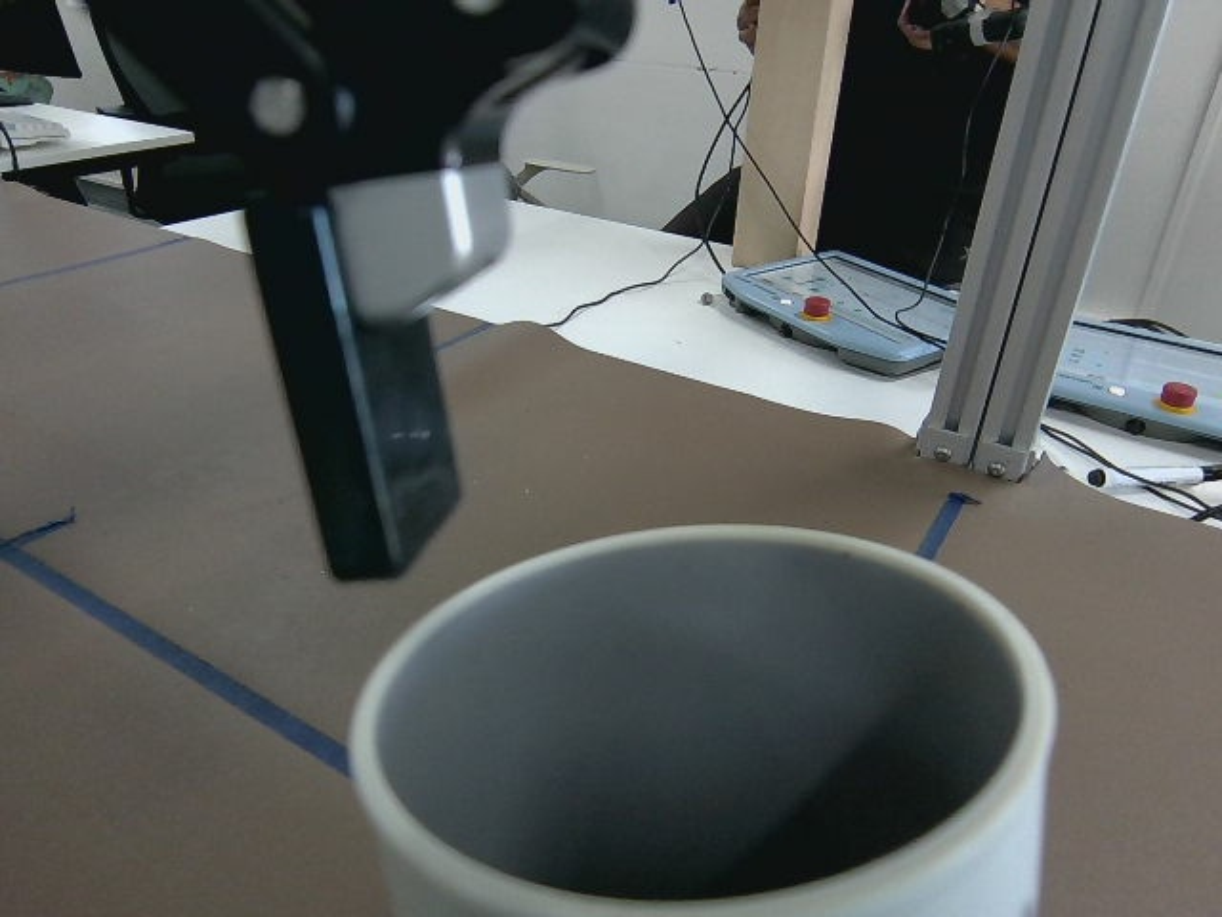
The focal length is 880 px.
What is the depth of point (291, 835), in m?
0.32
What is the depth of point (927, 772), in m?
0.13
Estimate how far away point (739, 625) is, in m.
0.14
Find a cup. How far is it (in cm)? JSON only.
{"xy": [722, 721], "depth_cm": 14.6}
